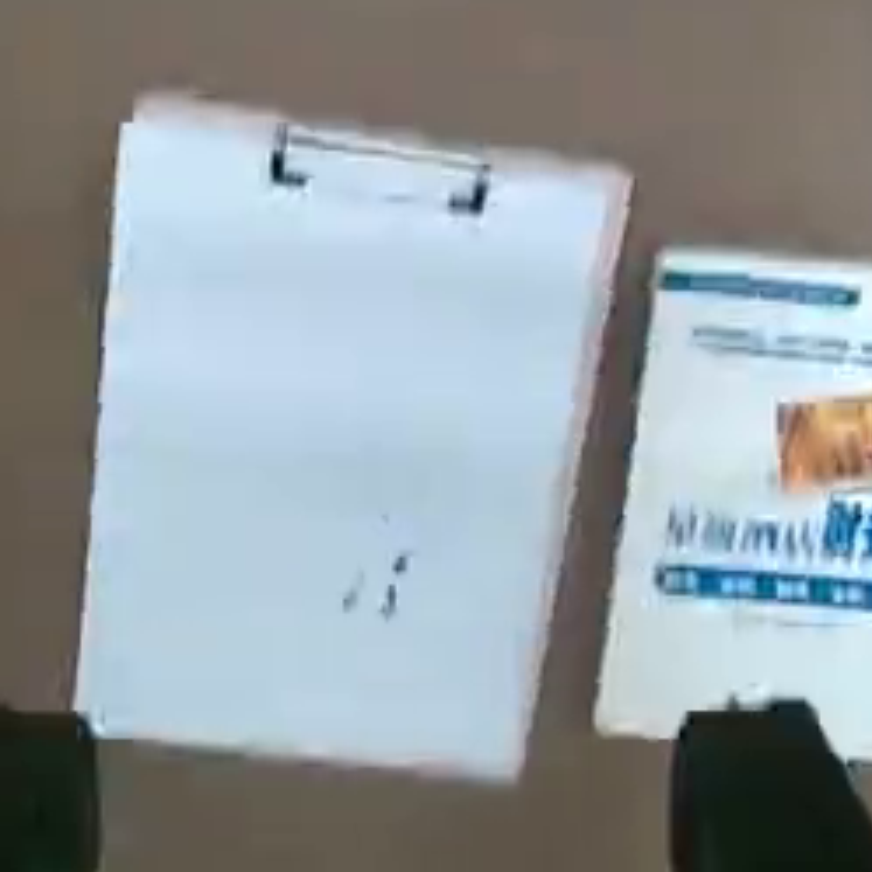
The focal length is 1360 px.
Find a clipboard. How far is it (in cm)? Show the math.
Pixel: (355, 316)
Endpoints: (281, 753), (379, 137)
Size in the image = √((379 − 281)² + (753 − 137)²) = 624 px
Actual size ≈ 30.7 cm
Depth = focal length × actual size ÷ size in the image = 1360 × 30.7 ÷ 624 = 66.9 cm
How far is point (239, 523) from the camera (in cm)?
63.8
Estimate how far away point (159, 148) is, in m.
0.59
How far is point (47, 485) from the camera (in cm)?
63.5
